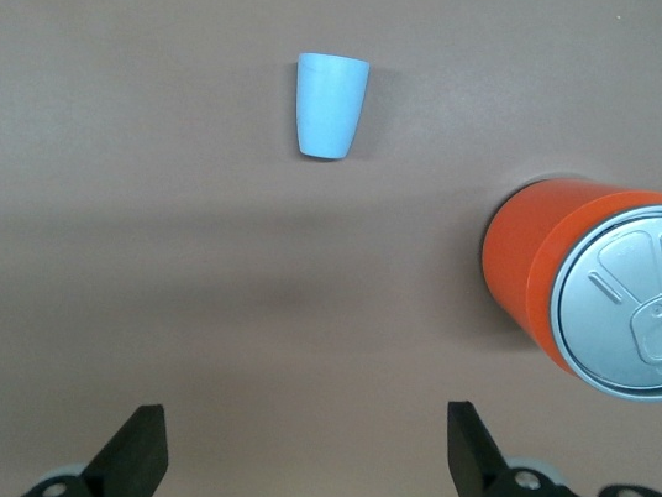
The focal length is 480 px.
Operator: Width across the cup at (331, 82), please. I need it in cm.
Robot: 7.1 centimeters
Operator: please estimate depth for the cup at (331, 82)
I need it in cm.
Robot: 49.8 centimeters
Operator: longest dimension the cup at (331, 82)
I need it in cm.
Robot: 10.7 centimeters
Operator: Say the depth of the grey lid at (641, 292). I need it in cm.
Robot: 38.0 centimeters
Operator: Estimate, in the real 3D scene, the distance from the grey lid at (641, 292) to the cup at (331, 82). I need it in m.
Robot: 0.344 meters
